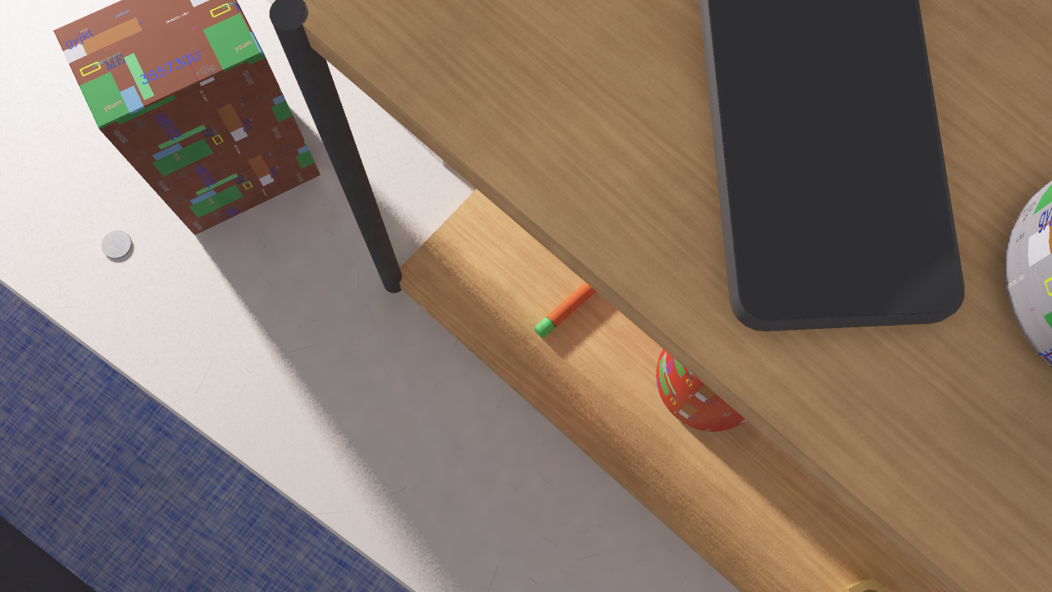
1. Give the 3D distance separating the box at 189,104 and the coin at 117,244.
17.5 centimeters
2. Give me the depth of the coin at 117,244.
69.0 centimeters
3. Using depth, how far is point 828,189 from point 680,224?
4.7 centimeters
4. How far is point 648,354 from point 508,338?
8.6 centimeters
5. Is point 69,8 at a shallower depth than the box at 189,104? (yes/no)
no
